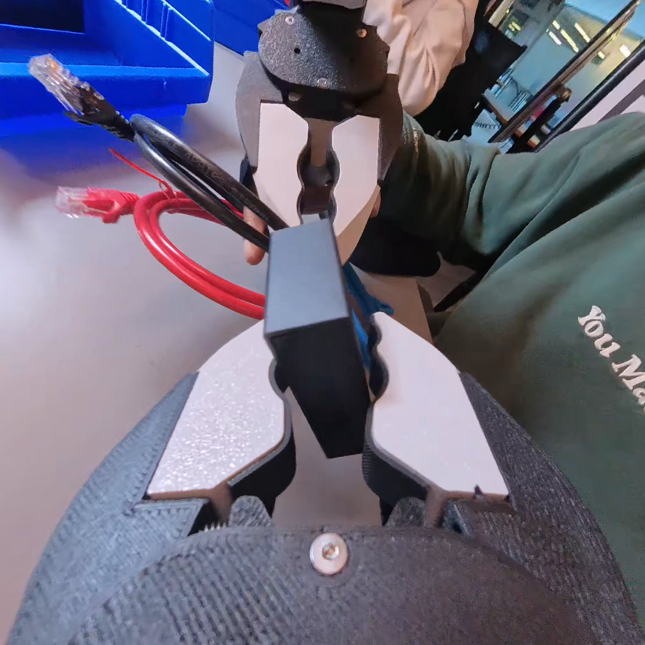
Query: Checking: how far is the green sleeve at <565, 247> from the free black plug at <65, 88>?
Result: 13.5 in
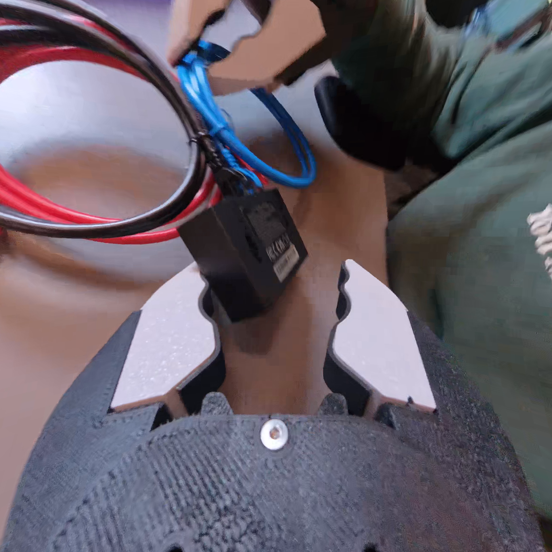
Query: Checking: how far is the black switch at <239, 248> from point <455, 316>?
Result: 9.0 in
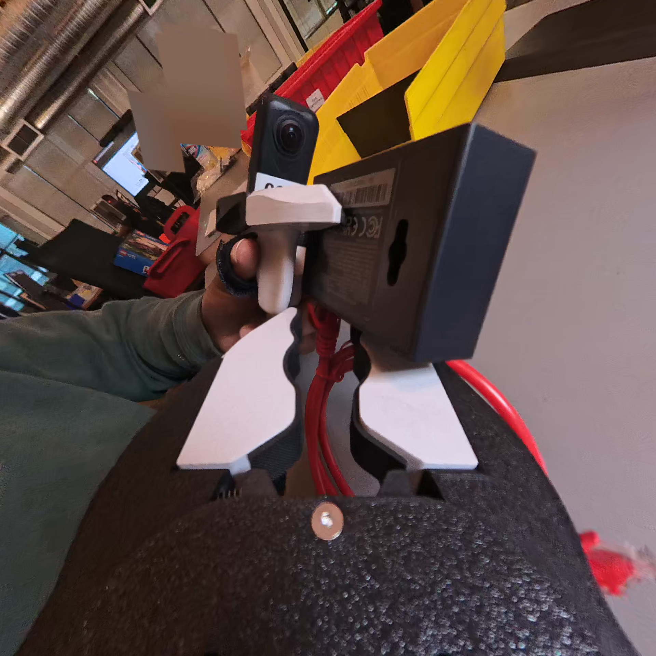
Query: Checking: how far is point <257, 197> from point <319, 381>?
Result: 3.6 in
